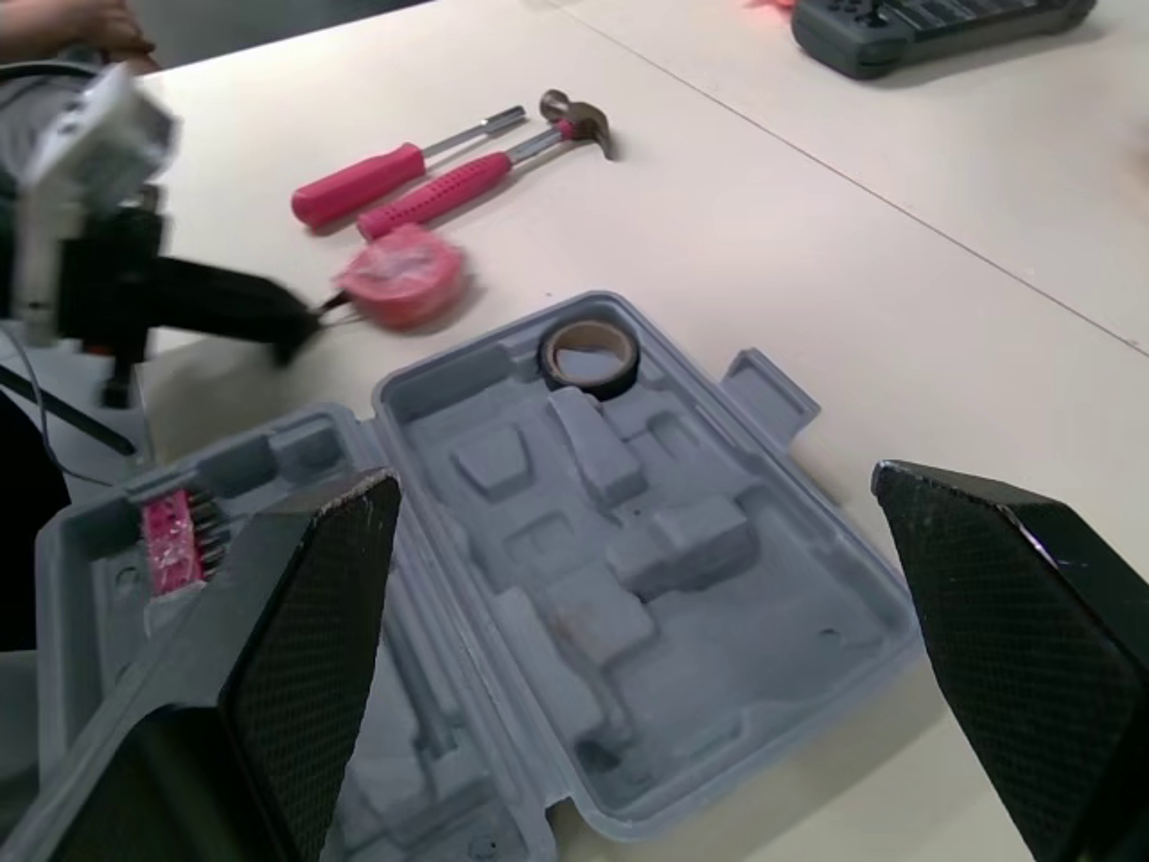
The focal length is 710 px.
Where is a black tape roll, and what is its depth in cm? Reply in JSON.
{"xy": [587, 333], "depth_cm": 31.1}
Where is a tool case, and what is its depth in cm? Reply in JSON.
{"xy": [636, 609], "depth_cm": 22.5}
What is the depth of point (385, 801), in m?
0.192
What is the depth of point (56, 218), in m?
0.250
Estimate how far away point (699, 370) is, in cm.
28.4
